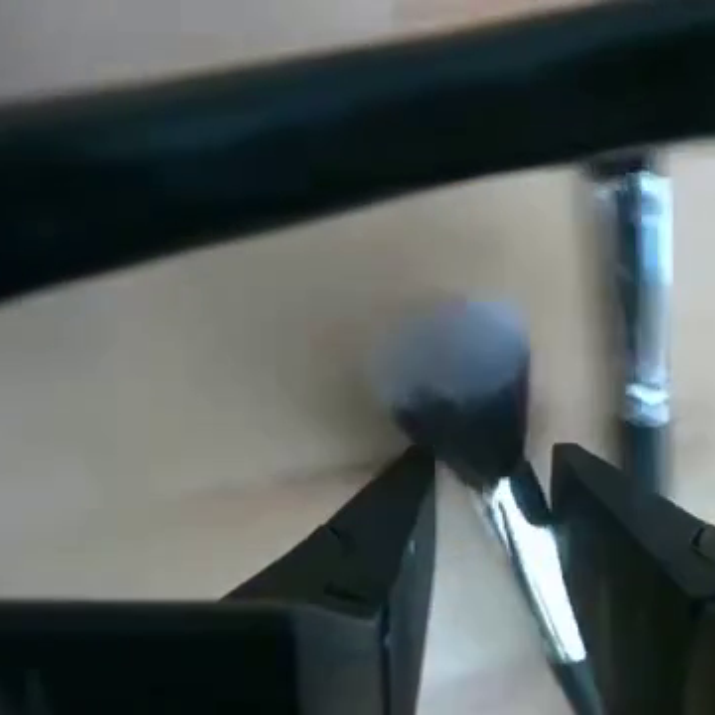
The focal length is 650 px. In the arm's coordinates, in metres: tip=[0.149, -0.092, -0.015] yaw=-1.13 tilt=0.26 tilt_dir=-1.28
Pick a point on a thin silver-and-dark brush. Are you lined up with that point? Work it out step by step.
Thin silver-and-dark brush: at (483, 429)
Spot straight below the gripper: (476, 440)
Error right in the picture: about 0.002 m
Error up in the picture: about 0.001 m
Picture right, in the arm's axes = (cos(yaw), sin(yaw)) = (cos(-1.13), sin(-1.13)) = (0.427, -0.904)
Picture up, in the arm's axes = (-sin(yaw), cos(yaw)) = (0.904, 0.427)
Move = error right * picture right + error up * picture up = 0.002 * (0.427, -0.904) + 0.001 * (0.904, 0.427) = (0.002, -0.001) m
Goal = tip + move = (0.149, -0.092) + (0.002, -0.001) = (0.151, -0.093) m
Distance to move = sqrt(0.002^2 + (-0.001)^2) = 0.002 m
Lined up (within 0.02 m)? 0.002 < 0.02, so yes
